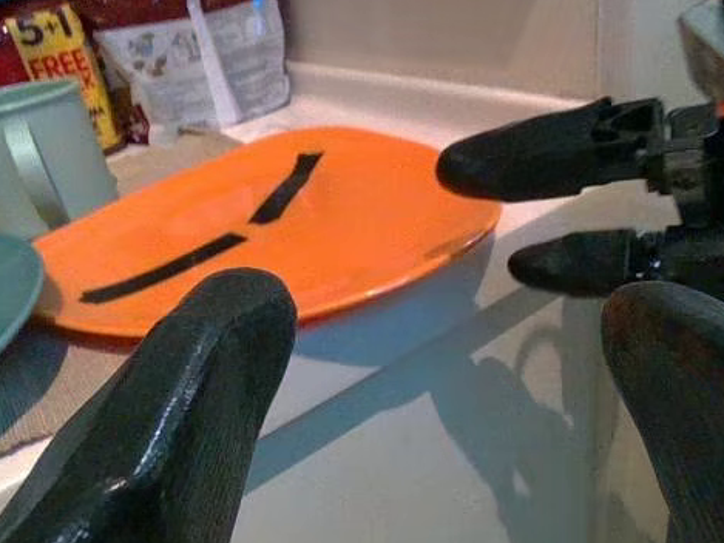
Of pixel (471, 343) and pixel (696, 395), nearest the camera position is pixel (696, 395).
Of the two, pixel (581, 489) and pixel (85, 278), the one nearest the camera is pixel (85, 278).
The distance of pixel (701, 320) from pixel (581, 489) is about 43.3 centimeters.
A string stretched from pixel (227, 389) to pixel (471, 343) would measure 26.9 centimeters.
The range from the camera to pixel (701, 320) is 7.8 centimeters.
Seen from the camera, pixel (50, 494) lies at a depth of 5.9 centimeters.
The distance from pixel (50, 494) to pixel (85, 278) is 26.2 centimeters.
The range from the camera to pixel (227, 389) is 7.7 centimeters.
